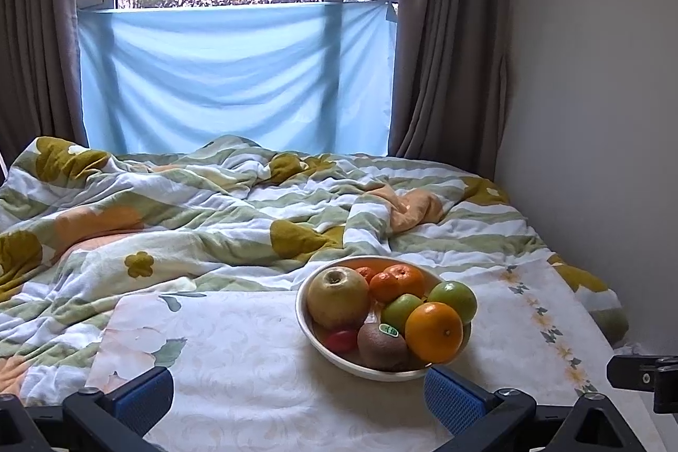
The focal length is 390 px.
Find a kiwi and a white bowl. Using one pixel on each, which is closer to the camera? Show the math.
Kiwi: pixel (383, 348), depth ≈ 35.8 cm
White bowl: pixel (302, 313), depth ≈ 41.3 cm
Depths: 35.8 < 41.3
Answer: kiwi
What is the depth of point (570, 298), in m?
0.474
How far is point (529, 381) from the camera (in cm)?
37.7
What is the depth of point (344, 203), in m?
1.046
